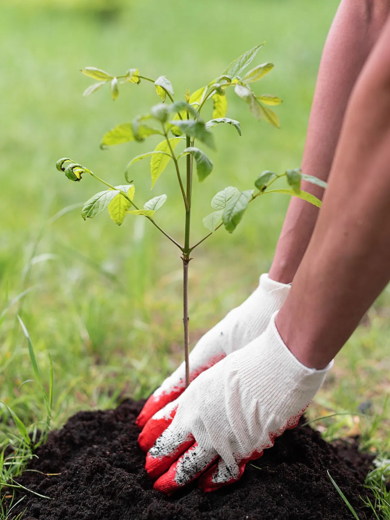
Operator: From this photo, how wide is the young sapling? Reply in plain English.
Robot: Maybe 27.2cm.
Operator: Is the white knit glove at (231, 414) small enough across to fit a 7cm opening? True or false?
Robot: false
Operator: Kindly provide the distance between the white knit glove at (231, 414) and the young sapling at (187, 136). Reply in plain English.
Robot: Roughly 31.6cm in a straight line.
